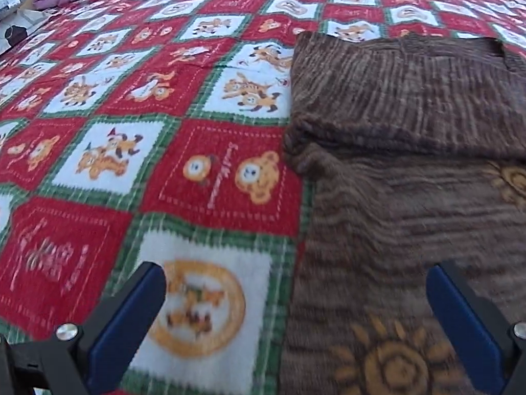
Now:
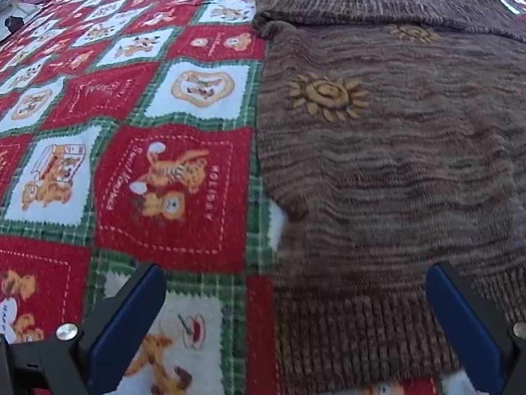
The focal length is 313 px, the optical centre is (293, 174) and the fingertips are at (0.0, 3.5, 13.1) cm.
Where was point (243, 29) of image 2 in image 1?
[268, 141]
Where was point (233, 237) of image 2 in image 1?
out of view
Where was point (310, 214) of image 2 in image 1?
out of view
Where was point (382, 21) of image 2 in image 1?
[478, 155]
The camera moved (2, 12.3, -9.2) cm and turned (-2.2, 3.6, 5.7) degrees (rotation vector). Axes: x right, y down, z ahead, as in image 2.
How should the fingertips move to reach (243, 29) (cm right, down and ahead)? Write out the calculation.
Match in image 1: (268, 141)
Lens distortion: too large to triangulate
Depth: about 29.8 cm
Right of the camera: about -5.3 cm
Down from the camera: about -15.0 cm
Offset = (right, down, depth) - fingertips = (-5.3, -15.0, 29.8) - (0.0, 3.5, 13.1) = (-5.3, -18.5, 16.7) cm
Between the fingers? no
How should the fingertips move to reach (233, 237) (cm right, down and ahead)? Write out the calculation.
Match in image 1: out of view, so can't triangulate
Depth: about 14.4 cm
Right of the camera = (x - centre x) * depth / focal length = (233 - 293) * 14.4 / 313 = -2.8 cm
Down from the camera = (y - centre y) * depth / focal length = (237 - 174) * 14.4 / 313 = 2.9 cm
Offset = (right, down, depth) - fingertips = (-2.8, 2.9, 14.4) - (0.0, 3.5, 13.1) = (-2.8, -0.6, 1.3) cm
Between the fingers? maybe
